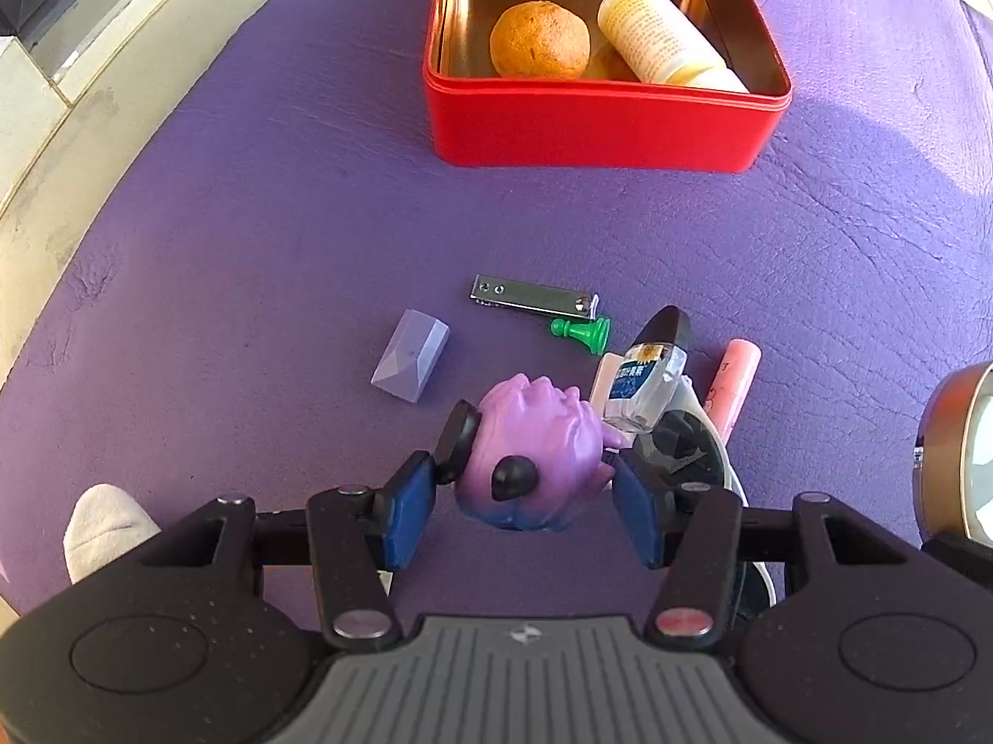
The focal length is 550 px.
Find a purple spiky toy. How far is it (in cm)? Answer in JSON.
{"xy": [538, 459], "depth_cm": 13.8}
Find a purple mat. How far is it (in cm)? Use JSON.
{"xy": [237, 225], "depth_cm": 26.8}
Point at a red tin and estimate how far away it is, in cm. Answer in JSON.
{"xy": [607, 126], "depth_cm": 25.2}
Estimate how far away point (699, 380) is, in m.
0.25
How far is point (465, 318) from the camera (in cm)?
25.5
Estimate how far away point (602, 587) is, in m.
0.22
